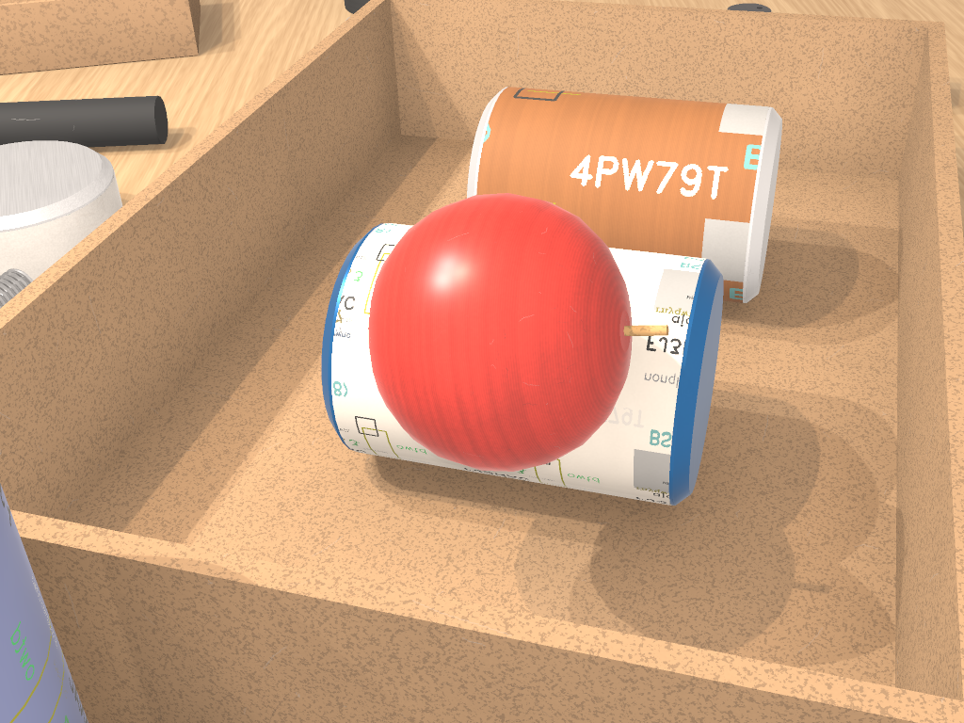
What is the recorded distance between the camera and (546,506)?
1.151ft

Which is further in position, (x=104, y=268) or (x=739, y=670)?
(x=104, y=268)

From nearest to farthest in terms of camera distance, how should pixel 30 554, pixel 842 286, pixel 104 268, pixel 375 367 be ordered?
pixel 30 554 < pixel 375 367 < pixel 104 268 < pixel 842 286

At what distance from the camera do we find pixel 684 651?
0.690 ft

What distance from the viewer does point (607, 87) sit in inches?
21.33

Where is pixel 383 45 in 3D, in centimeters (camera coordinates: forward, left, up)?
(55.0, 4.8, 15.3)

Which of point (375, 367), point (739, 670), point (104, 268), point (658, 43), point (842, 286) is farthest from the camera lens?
point (658, 43)

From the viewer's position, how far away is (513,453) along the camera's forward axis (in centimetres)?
26.2

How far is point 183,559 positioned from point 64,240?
10.88 inches

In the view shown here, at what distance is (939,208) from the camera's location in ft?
1.145

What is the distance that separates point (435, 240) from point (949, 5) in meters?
0.607

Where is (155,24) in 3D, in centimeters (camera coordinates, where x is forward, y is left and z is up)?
(69.3, 20.0, 20.6)

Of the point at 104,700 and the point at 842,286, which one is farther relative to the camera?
the point at 842,286

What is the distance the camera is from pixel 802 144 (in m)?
0.530

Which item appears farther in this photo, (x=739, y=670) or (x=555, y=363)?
(x=555, y=363)

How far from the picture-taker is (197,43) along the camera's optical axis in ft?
2.334

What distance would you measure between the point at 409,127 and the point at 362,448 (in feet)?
0.912

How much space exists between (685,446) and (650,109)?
158 mm

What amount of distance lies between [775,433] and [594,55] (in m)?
0.236

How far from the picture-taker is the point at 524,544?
1.106 feet

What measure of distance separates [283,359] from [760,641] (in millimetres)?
205

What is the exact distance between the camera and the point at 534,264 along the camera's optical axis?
0.251 m

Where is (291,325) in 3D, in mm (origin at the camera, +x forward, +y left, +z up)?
(442, 74, 14)
